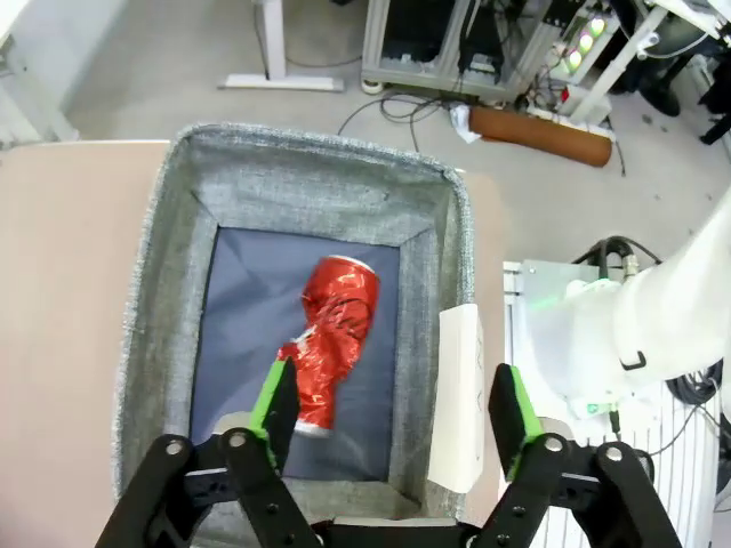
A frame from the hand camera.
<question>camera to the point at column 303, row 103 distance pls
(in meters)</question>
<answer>1.472</answer>
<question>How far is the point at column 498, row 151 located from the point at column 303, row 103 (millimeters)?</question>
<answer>776</answer>
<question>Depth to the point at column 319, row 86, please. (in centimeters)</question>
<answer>148.0</answer>
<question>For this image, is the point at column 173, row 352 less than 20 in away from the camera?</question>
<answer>Yep.</answer>
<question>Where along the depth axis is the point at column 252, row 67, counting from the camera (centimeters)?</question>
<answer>150.0</answer>
